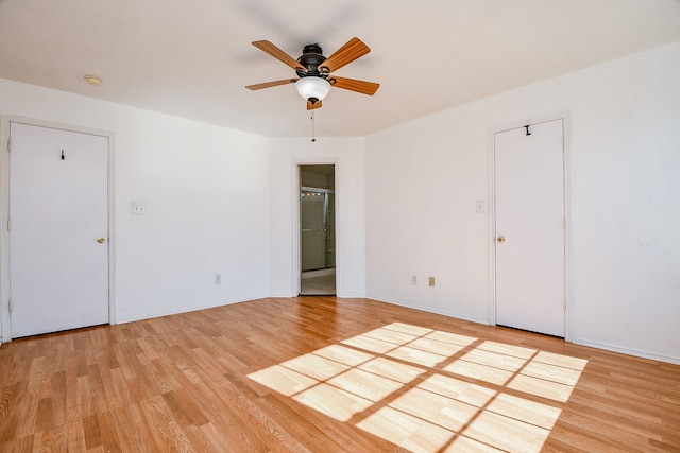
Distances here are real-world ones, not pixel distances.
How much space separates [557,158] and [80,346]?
4.78 meters

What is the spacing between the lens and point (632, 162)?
8.21 ft

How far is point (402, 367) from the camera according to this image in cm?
232

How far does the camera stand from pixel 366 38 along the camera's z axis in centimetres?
221

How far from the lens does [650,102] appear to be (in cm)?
244

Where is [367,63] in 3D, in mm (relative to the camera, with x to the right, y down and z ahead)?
(227, -1373, 2525)

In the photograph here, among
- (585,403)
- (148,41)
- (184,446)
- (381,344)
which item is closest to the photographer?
(184,446)

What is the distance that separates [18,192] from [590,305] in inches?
216

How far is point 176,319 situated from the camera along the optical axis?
3553 millimetres

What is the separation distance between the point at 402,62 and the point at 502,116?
4.66 ft

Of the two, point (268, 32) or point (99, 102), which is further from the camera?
point (99, 102)

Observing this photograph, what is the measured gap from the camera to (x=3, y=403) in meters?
1.84

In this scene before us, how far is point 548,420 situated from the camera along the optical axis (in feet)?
5.47

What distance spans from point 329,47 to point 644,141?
2.66m

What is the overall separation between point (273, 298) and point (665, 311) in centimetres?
422

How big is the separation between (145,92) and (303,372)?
315 cm

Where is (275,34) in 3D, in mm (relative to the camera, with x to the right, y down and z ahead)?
(-459, -1374, 2150)

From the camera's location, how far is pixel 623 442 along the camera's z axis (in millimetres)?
1500

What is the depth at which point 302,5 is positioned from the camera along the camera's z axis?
1870 millimetres

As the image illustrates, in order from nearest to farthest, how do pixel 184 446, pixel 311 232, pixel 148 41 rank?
pixel 184 446
pixel 148 41
pixel 311 232

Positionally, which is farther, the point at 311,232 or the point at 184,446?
the point at 311,232

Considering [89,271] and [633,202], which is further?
[89,271]

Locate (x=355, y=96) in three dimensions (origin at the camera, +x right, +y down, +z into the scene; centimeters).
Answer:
(16, -137, 316)
